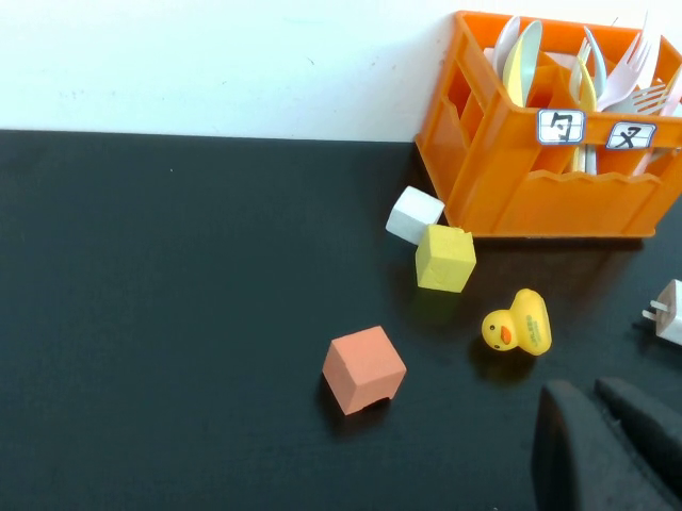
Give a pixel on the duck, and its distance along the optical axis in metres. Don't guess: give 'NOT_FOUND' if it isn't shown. (517, 325), 0.481 meters
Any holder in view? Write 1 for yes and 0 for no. 1
